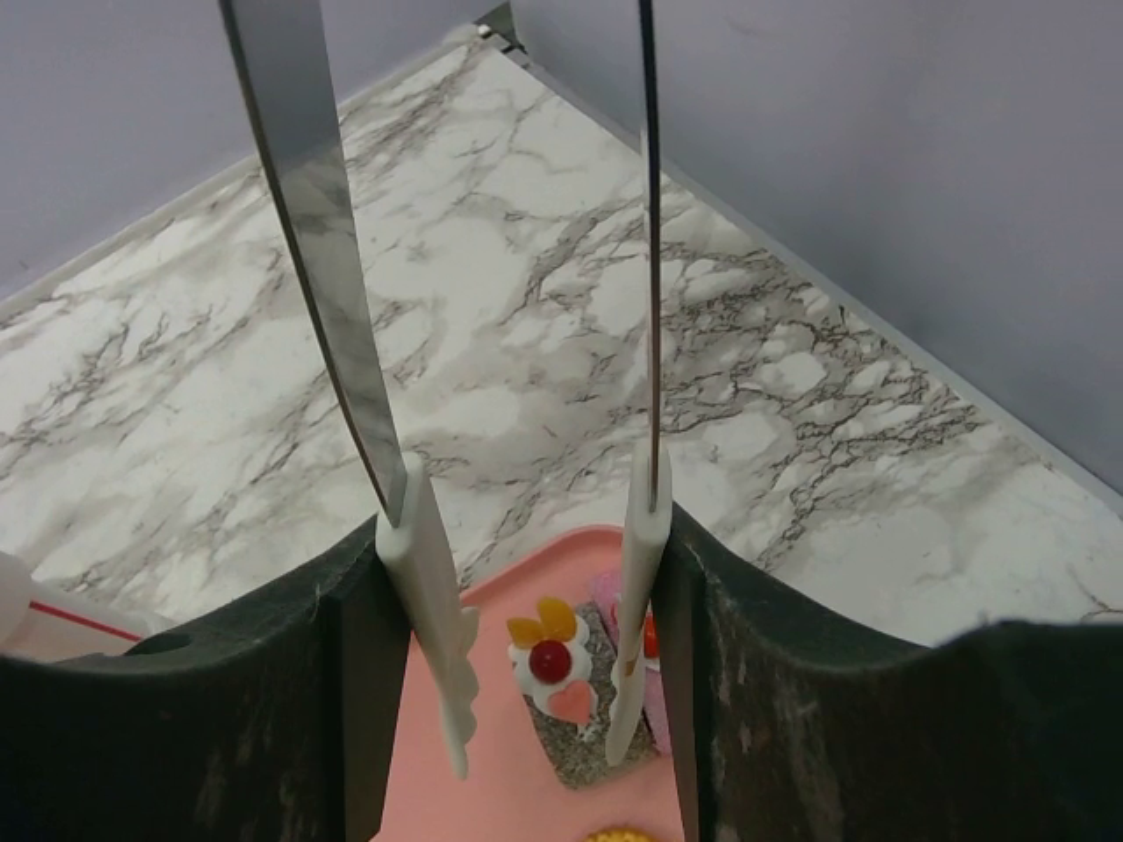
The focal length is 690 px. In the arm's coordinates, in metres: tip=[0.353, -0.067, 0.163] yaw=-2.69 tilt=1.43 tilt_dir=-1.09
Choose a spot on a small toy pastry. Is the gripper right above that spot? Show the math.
Small toy pastry: at (564, 653)
Spot straight below the gripper: (609, 637)
Offset right in the picture ≈ -0.014 m
Offset up in the picture ≈ -0.006 m
Picture right, in the arm's axes = (cos(yaw), sin(yaw)) = (cos(-2.69), sin(-2.69)) = (-0.900, -0.436)
Picture up, in the arm's axes = (-sin(yaw), cos(yaw)) = (0.436, -0.900)
Move = offset right × picture right + offset up × picture up = -0.014 × (-0.900, -0.436) + (-0.006) × (0.436, -0.900) = (0.010, 0.012) m
Goal = tip + move = (0.353, -0.067) + (0.010, 0.012) = (0.363, -0.055) m
Distance to move = √(0.010² + 0.012²) = 0.016 m
Lined up (within 0.02 m)? 0.016 < 0.02, so yes
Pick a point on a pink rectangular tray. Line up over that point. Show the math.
Pink rectangular tray: at (513, 799)
Spot straight below the gripper: (609, 637)
Offset right in the picture ≈ -0.045 m
Offset up in the picture ≈ -0.045 m
Picture right, in the arm's axes = (cos(yaw), sin(yaw)) = (cos(-2.69), sin(-2.69)) = (-0.900, -0.436)
Picture up, in the arm's axes = (-sin(yaw), cos(yaw)) = (0.436, -0.900)
Move = offset right × picture right + offset up × picture up = -0.045 × (-0.900, -0.436) + (-0.045) × (0.436, -0.900) = (0.021, 0.060) m
Goal = tip + move = (0.353, -0.067) + (0.021, 0.060) = (0.374, -0.007) m
Distance to move = √(0.021² + 0.060²) = 0.064 m
Lined up before the move (within 0.02 m)? 0.064 ≥ 0.02, so no
